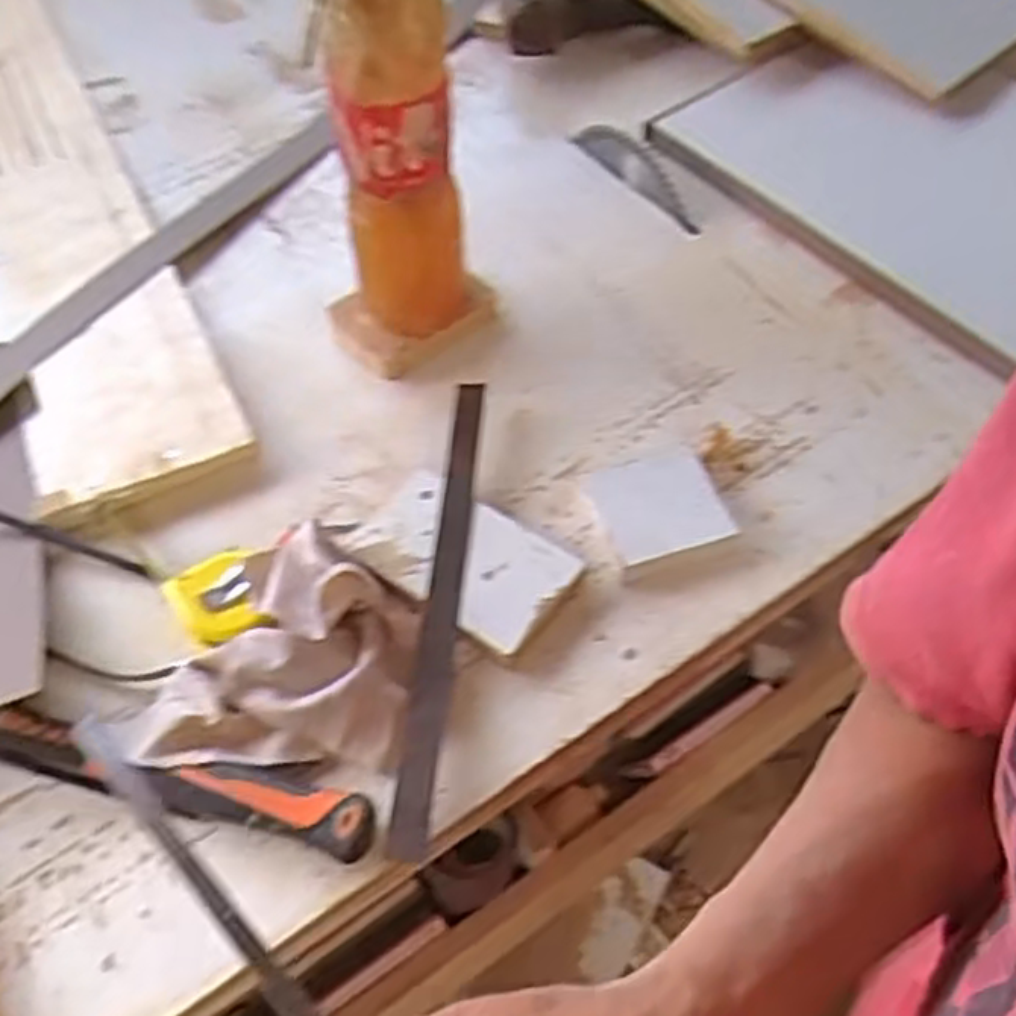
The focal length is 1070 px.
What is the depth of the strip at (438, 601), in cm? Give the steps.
Endpoints: (475, 383), (404, 861)
True size ≈ 29.8 cm
Size in pixels = √((475 - 404)² + (861 - 383)²) = 483 px
Distance from the camera = focal length · true size / size in pixels = 1070 · 29.8 / 483 = 66.0 cm
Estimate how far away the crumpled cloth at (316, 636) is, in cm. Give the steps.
Endpoints: (146, 710), (405, 710)
True size ≈ 15.1 cm
Size in pixels = 405 - 146 = 259 px
Distance from the camera = focal length · true size / size in pixels = 1070 · 15.1 / 259 = 62.4 cm
